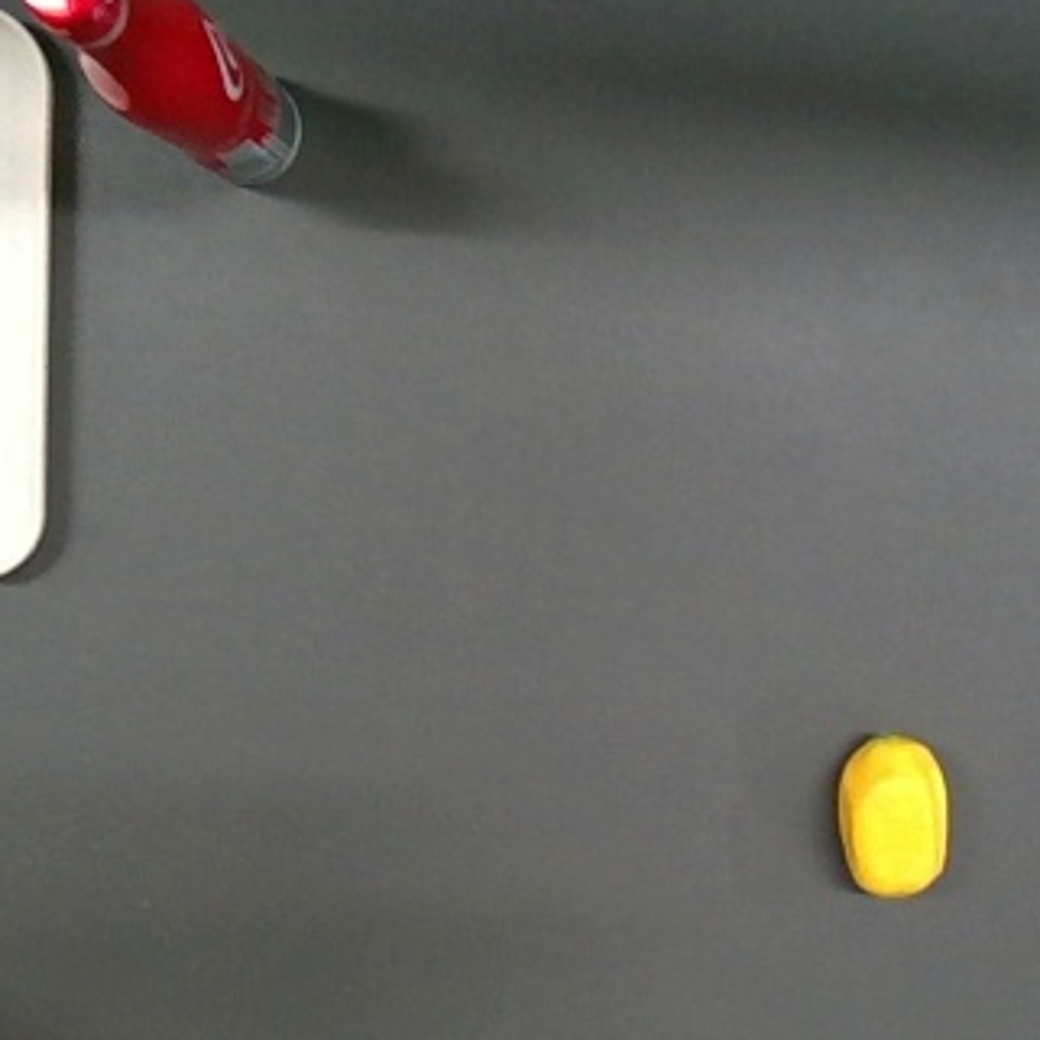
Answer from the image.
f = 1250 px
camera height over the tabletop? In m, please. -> 0.614 m
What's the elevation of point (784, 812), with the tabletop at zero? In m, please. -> 0.000 m
